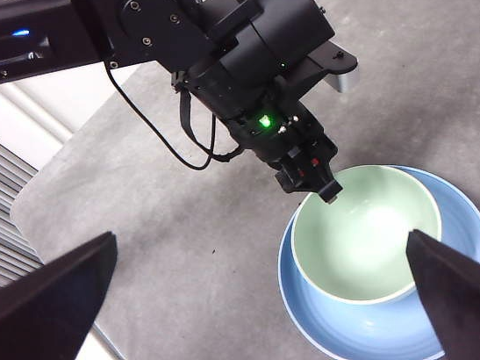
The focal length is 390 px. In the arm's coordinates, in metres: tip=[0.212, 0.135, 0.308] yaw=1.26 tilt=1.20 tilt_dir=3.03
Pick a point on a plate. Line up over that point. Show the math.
Plate: pixel (469, 237)
Going straight down, the gripper lands: below the picture
Error right in the picture ≈ 0.079 m
Error up in the picture ≈ 0.133 m
Picture right, in the arm's axes = (cos(yaw), sin(yaw)) = (cos(1.26), sin(1.26)) = (0.306, 0.952)
Picture up, in the arm's axes = (-sin(yaw), cos(yaw)) = (-0.952, 0.306)
Move = error right * picture right + error up * picture up = 0.079 * (0.306, 0.952) + 0.133 * (-0.952, 0.306) = (-0.102, 0.116) m
Goal = tip + move = (0.212, 0.135) + (-0.102, 0.116) = (0.110, 0.251) m
Distance to move = sqrt((-0.102)^2 + 0.116^2) = 0.154 m
Lined up to begin with (within 0.02 m)? 0.154 >= 0.02, so no
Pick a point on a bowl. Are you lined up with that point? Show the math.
Bowl: pixel (364, 233)
Going straight down, the gripper lands: below the picture
Error right in the picture ≈ -0.011 m
Error up in the picture ≈ 0.161 m
Picture right, in the arm's axes = (cos(yaw), sin(yaw)) = (cos(1.26), sin(1.26)) = (0.306, 0.952)
Picture up, in the arm's axes = (-sin(yaw), cos(yaw)) = (-0.952, 0.306)
Move = error right * picture right + error up * picture up = -0.011 * (0.306, 0.952) + 0.161 * (-0.952, 0.306) = (-0.157, 0.039) m
Goal = tip + move = (0.212, 0.135) + (-0.157, 0.039) = (0.055, 0.174) m
Distance to move = sqrt((-0.157)^2 + 0.039^2) = 0.162 m
Lined up (within 0.02 m)? 0.162 >= 0.02, so no
